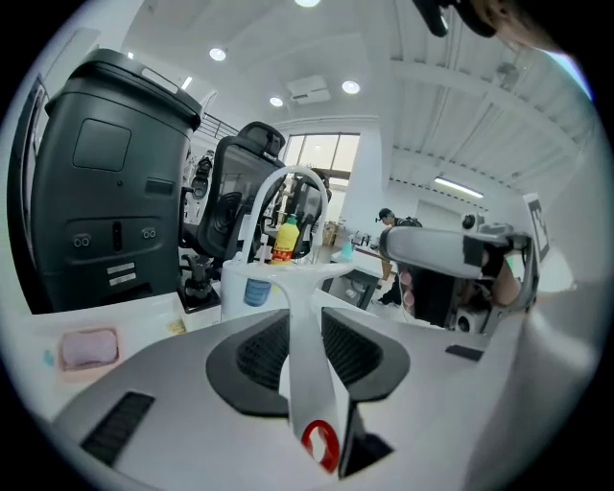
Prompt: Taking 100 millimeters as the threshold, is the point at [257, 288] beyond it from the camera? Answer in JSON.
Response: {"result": true}

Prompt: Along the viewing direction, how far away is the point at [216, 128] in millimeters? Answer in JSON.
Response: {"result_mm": 3271}

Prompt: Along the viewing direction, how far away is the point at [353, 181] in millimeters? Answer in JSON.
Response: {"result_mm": 4198}

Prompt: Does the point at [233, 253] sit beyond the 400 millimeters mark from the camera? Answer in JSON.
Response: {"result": true}

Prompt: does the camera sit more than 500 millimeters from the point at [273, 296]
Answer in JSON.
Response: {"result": false}

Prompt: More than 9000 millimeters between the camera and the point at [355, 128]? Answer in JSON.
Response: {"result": false}

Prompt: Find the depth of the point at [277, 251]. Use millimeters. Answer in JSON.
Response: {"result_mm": 400}

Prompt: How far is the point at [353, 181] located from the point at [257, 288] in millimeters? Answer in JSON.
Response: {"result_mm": 4662}

